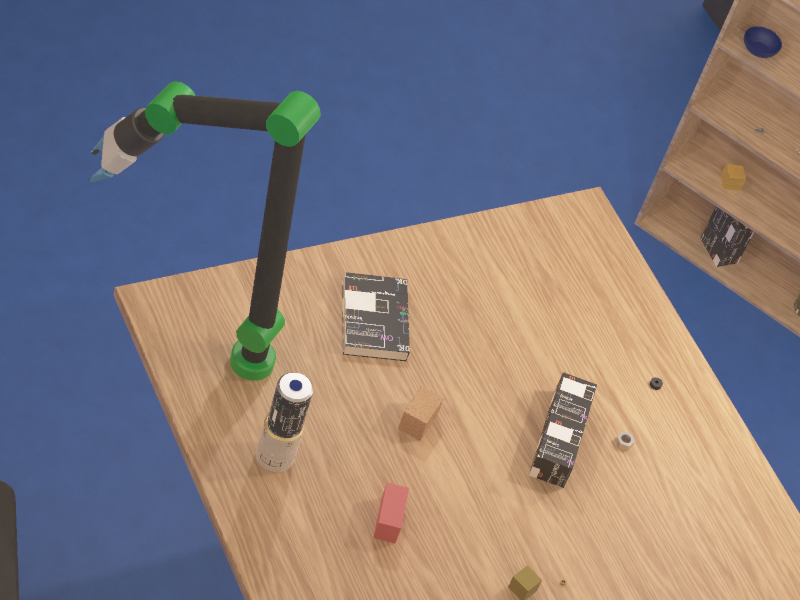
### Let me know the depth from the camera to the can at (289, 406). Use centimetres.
The camera depth at the can at (289, 406) is 372 cm.

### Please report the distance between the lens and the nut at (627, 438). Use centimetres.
The depth of the nut at (627, 438) is 409 cm.

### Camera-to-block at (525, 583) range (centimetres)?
Seen from the camera, the block at (525, 583) lies at a depth of 380 cm.

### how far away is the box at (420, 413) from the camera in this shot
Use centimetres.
The range from the camera to the box at (420, 413) is 396 cm.

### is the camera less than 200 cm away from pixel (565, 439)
No.

